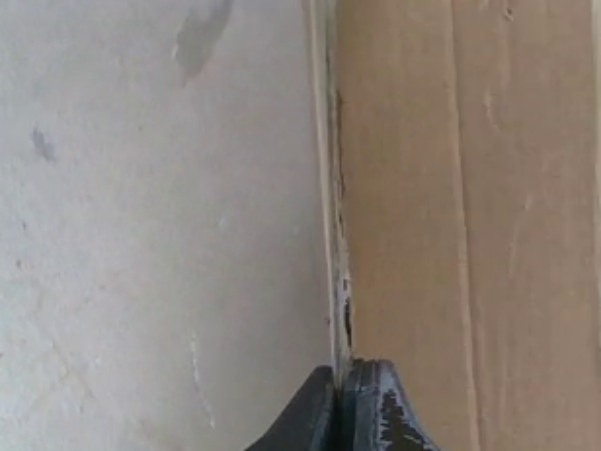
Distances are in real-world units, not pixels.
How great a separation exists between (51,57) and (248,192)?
3.10 inches

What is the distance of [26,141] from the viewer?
0.923 ft

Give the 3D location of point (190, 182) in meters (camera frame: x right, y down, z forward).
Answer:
(-0.037, -0.015, 0.300)

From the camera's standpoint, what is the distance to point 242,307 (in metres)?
0.310

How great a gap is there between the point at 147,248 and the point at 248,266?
1.44 inches

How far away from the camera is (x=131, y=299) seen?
296 mm

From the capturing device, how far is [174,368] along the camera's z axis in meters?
0.303

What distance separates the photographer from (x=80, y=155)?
287 mm

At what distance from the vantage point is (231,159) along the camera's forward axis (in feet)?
0.999

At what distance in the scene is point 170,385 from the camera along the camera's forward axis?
30.3cm

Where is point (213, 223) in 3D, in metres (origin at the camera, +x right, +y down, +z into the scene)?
(-0.030, -0.001, 0.304)

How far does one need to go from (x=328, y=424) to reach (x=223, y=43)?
20.8cm

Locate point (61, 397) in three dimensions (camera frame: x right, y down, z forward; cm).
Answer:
(-7.9, 5.8, 29.1)

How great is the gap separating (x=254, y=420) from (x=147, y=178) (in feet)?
0.318

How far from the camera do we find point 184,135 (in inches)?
11.75

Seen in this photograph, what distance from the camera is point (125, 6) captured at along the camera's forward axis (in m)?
0.289
